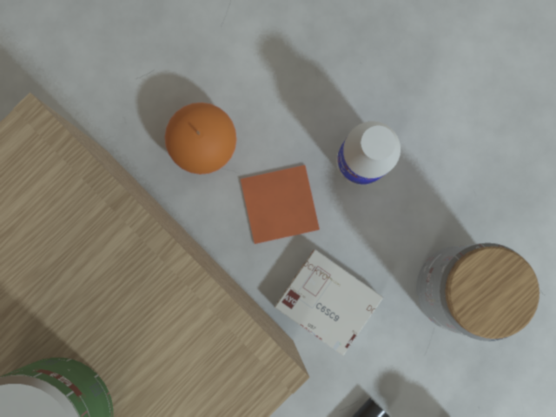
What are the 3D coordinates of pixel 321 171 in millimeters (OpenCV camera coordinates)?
(43, -37, 930)

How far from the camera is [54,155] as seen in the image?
2.022ft

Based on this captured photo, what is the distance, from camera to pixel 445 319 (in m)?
0.81

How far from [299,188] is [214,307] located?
13.01 inches

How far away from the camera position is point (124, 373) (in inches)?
23.95

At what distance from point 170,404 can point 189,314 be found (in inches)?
2.36

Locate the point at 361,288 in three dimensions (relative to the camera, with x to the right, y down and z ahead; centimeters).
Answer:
(8.1, 7.8, 89.7)

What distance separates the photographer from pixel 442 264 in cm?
82.2

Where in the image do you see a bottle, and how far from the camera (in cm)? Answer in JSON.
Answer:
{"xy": [367, 153], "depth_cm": 79.7}

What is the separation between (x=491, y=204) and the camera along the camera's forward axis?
0.93 meters

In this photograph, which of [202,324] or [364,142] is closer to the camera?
[202,324]

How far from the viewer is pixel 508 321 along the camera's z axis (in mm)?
777

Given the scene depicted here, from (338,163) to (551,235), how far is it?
0.23m

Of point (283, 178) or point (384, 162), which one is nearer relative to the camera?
point (384, 162)

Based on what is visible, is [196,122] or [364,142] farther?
[196,122]

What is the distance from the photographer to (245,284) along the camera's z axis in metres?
0.92

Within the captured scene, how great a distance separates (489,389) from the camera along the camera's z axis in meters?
0.92

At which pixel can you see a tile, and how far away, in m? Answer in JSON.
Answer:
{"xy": [280, 204], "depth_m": 0.923}

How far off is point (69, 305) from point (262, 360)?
13.3 centimetres
